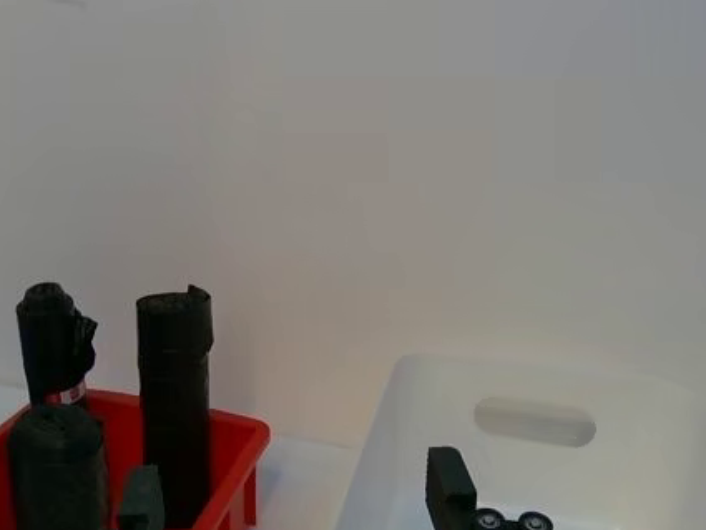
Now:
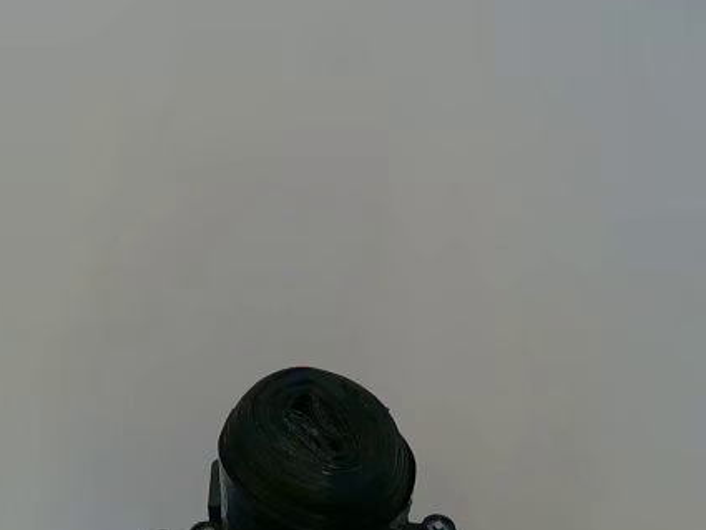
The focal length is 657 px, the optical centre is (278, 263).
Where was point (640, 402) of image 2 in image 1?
[399, 197]
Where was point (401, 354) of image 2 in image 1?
[233, 164]
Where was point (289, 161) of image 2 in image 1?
[149, 3]
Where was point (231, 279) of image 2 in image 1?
[102, 104]
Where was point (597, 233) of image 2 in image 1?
[373, 66]
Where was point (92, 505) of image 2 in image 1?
out of view
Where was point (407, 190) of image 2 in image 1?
[239, 29]
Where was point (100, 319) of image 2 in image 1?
out of view
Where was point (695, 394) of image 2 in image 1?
[435, 190]
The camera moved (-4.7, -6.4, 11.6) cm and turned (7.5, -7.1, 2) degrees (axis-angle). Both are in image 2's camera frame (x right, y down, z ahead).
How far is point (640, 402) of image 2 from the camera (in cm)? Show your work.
Same point in image 1: (399, 197)
Lens distortion: small
Without the rotation = (399, 197) rotated by (-7.5, 7.1, -2) degrees = (484, 277)
Shift in x = 484 - 640 = -156 px
Pixels from centre = 484 - 278 = 206 px
Depth = (focal length * move right - pixels from centre * move ahead) / shift = (657 * (-4.7) - 206 * 11.6) / (-156) = (-3087.9 - 2389.6) / (-156) = -5477.5 / (-156) = 35.1 cm
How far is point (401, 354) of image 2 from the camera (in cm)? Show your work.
Same point in image 1: (233, 164)
Lens distortion: small
Without the rotation = (233, 164) rotated by (-7.5, 7.1, -2) degrees = (313, 251)
Shift in y = 251 - 354 = -103 px
Pixels from centre = 251 - 263 = -12 px
Depth = (focal length * move down - pixels from centre * move ahead) / shift = (657 * (-6.4) - (-12) * 11.6) / (-103) = (-4204.8 - (-139.2)) / (-103) = -4065.6 / (-103) = 39.5 cm
